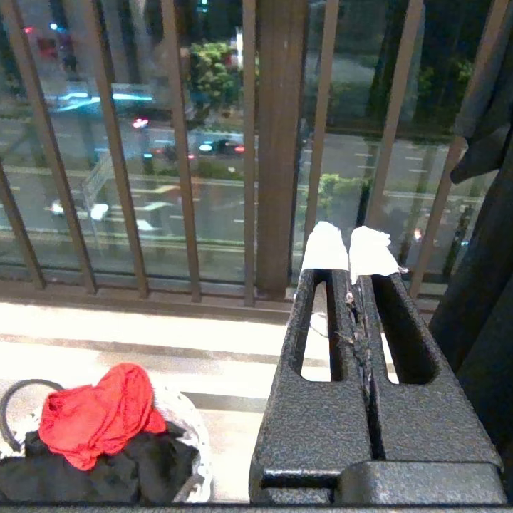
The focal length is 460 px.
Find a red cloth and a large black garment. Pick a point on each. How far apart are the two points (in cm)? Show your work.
Red cloth: pixel (94, 415), depth ≈ 83.3 cm
Large black garment: pixel (142, 476), depth ≈ 78.5 cm
Gap across the image ≈ 13.7 cm
Depth gap = 83.3 - 78.5 = 4.8 cm
Distance = sqrt(gap across the image^2 + depth gap^2) = sqrt(13.7^2 + 4.8^2) = 14.5 cm
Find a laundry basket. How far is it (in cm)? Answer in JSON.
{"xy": [173, 405], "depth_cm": 90.1}
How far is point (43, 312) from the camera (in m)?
1.141
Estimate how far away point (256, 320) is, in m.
1.156
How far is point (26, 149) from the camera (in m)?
0.959
